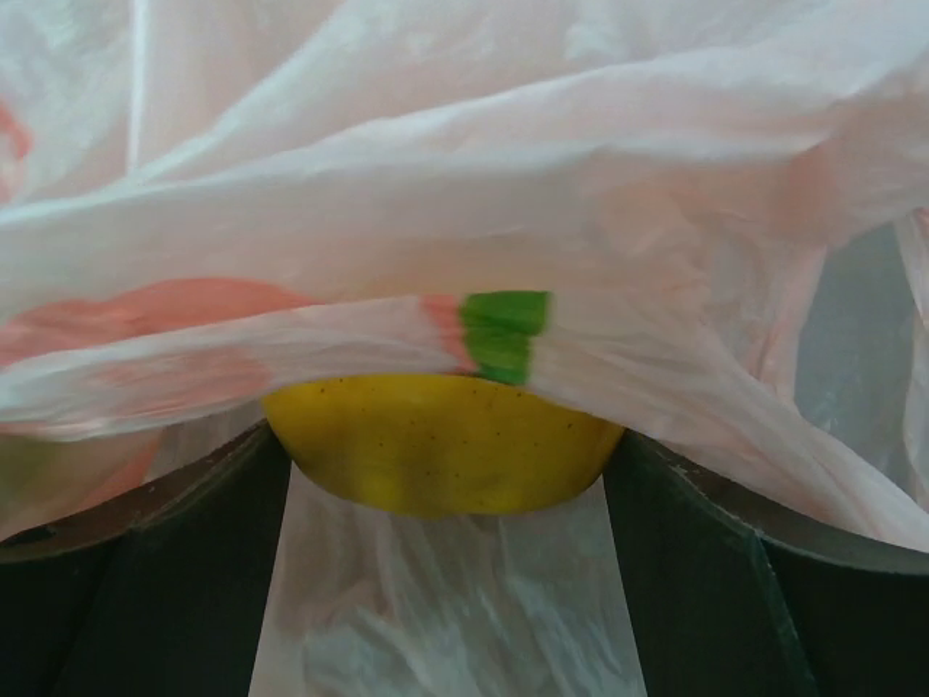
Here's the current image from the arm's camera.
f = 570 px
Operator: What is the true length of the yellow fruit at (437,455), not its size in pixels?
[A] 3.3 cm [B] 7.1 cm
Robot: B
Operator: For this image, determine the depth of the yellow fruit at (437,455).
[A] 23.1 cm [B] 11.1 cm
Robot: B
